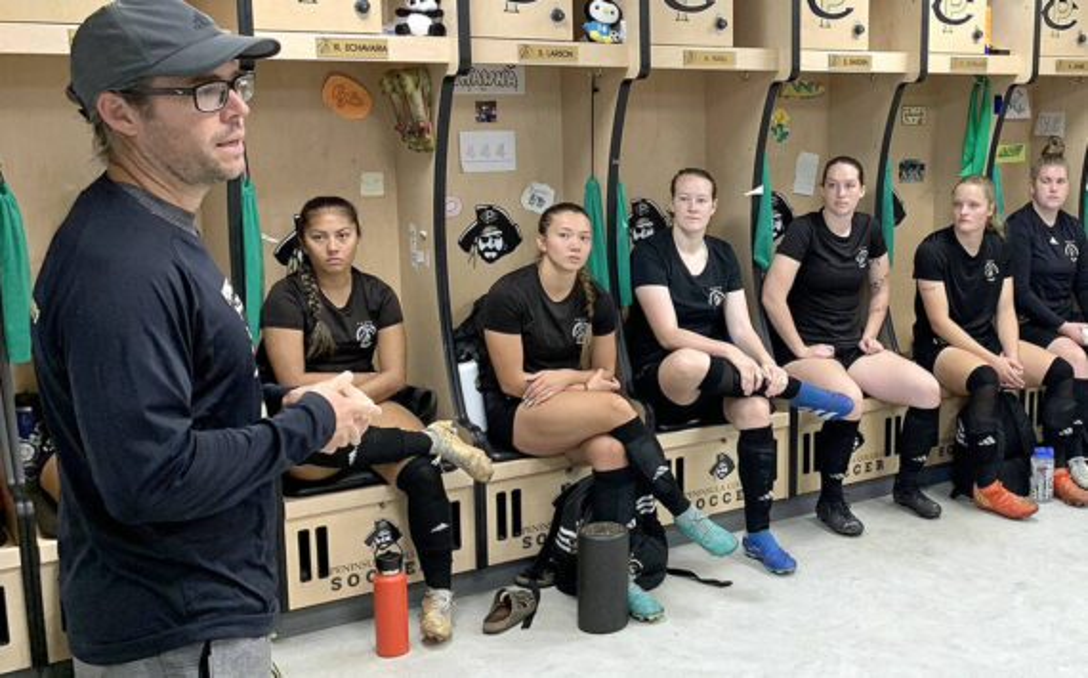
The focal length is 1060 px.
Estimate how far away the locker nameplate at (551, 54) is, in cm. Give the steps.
Edge pixels: (518, 52), (578, 55)
Physical span ≈ 18.8 cm
Span in the image = √((578 - 518)² + (55 - 52)²) = 60 px
Depth = focal length × physical span / span in the image = 1060 × 18.8 / 60 = 332.1 cm
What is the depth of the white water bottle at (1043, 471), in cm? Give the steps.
Edge pixels: (1042, 446), (1041, 503)
Physical span ≈ 21.5 cm
Span in the image = √((1042 - 1041)² + (503 - 446)²) = 57 px
Depth = focal length × physical span / span in the image = 1060 × 21.5 / 57 = 399.8 cm
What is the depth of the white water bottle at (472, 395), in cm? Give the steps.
Edge pixels: (471, 360), (482, 432)
Physical span ≈ 22.9 cm
Span in the image = √((482 - 471)² + (432 - 360)²) = 73 px
Depth = focal length × physical span / span in the image = 1060 × 22.9 / 73 = 332.5 cm
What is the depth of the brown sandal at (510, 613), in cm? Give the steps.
Edge pixels: (482, 632), (538, 590)
Physical span ≈ 20.1 cm
Span in the image = √((538 - 482)² + (632 - 590)²) = 70 px
Depth = focal length × physical span / span in the image = 1060 × 20.1 / 70 = 304.4 cm
